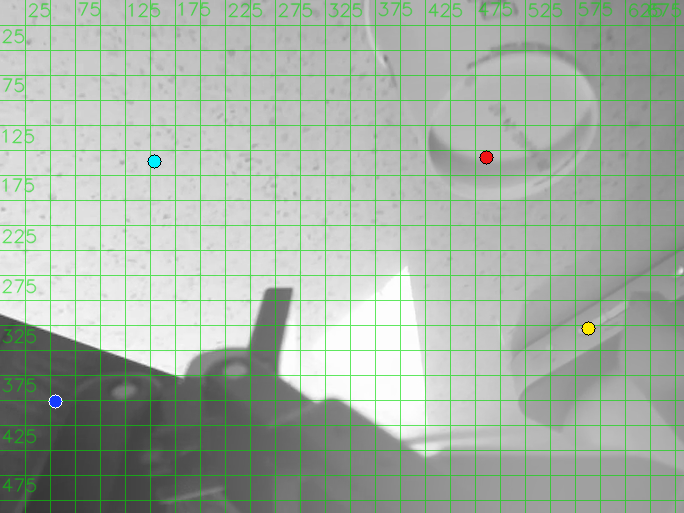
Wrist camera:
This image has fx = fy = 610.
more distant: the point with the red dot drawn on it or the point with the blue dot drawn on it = the point with the blue dot drawn on it
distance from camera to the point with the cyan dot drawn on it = 30.2 centimeters
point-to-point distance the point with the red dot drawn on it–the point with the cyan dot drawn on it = 17.6 centimeters
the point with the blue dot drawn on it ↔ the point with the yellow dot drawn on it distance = 111.5 centimeters
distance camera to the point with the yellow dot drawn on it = 36.7 centimeters
